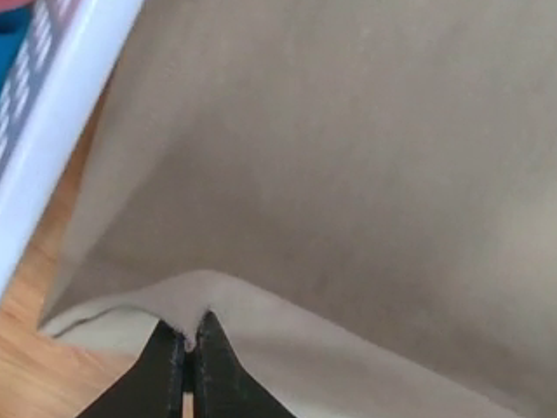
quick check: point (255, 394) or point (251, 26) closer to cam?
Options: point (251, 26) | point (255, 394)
point (255, 394)
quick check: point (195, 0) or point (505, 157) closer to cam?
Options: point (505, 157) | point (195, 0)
point (195, 0)
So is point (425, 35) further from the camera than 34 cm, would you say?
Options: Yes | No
No
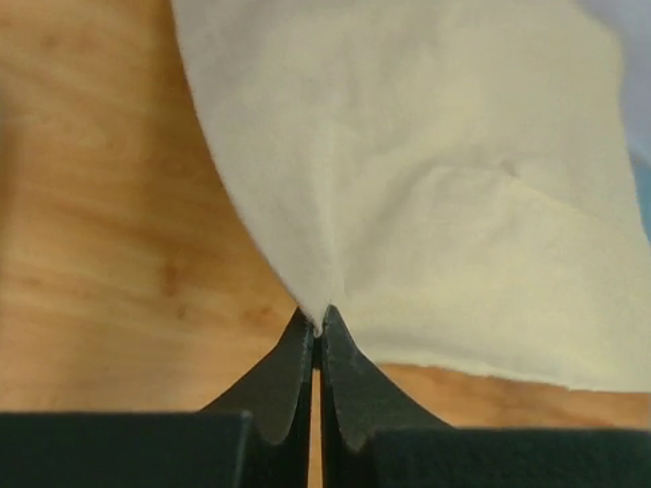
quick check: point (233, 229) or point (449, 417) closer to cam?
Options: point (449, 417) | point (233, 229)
point (233, 229)
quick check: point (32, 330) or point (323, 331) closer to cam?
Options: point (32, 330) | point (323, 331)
point (323, 331)
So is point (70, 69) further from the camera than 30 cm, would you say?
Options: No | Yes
Yes
